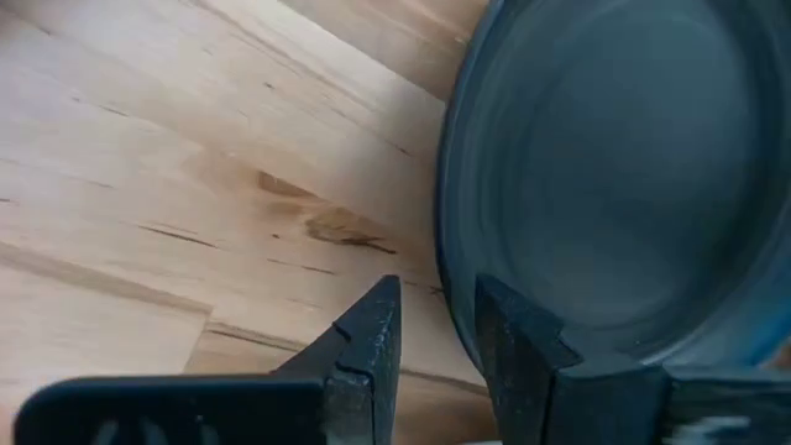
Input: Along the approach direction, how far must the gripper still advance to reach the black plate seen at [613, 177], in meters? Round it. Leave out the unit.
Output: 0.05
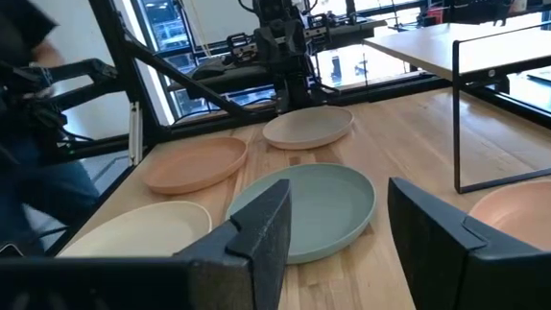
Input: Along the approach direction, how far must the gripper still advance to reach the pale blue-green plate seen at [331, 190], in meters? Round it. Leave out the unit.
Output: 0.28
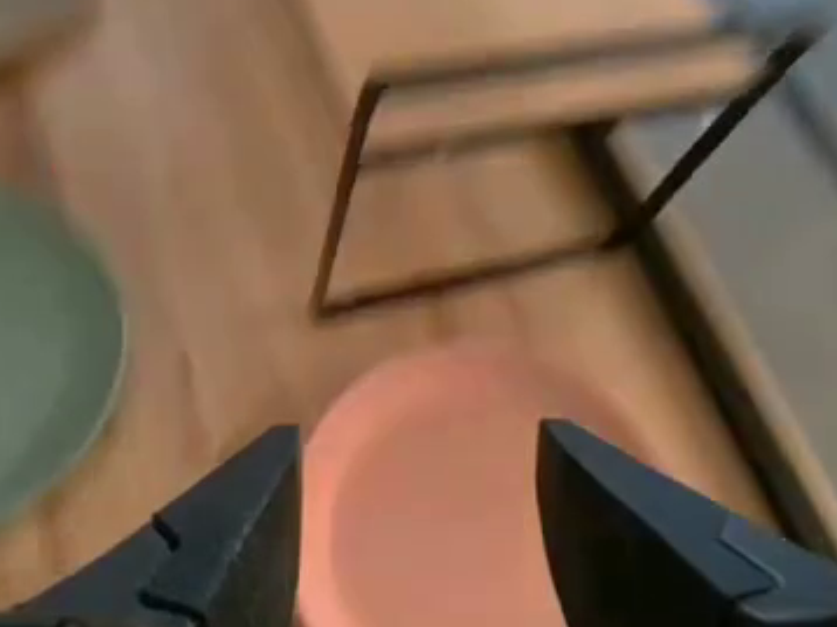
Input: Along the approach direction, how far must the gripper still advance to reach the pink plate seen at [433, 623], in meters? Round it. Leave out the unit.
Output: 0.19
